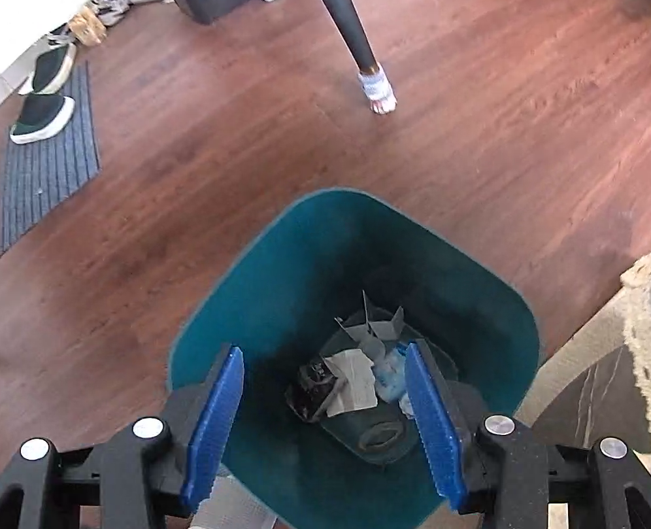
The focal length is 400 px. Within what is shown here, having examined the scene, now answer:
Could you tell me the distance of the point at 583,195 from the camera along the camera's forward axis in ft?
1.80

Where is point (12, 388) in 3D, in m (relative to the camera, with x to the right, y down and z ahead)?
(-0.688, 0.284, 0.657)

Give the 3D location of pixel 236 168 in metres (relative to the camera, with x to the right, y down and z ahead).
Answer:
(-0.161, -0.174, 0.704)

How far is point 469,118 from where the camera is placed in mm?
643

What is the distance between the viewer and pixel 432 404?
0.295ft

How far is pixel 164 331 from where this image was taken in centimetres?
62.4

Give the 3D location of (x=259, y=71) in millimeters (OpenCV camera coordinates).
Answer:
(-142, -415, 790)

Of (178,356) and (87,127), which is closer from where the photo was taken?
(178,356)

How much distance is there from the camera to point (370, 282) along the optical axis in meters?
0.47

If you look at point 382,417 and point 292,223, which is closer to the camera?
point 292,223

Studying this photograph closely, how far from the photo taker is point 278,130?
0.72 meters

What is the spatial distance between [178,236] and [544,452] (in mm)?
693

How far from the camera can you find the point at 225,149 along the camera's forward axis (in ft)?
2.39

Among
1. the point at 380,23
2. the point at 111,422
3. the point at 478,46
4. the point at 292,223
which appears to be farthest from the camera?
the point at 380,23

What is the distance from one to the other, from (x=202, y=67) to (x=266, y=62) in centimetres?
17.0

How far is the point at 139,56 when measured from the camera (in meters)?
0.93

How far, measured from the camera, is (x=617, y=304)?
1.492 feet

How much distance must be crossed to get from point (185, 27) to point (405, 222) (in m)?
1.00

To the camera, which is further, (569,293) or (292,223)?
(569,293)

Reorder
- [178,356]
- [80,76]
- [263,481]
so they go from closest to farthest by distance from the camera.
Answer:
[263,481], [178,356], [80,76]

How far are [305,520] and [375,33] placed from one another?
0.87 meters

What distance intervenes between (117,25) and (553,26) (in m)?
1.32

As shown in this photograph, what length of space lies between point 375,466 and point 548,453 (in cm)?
45.8
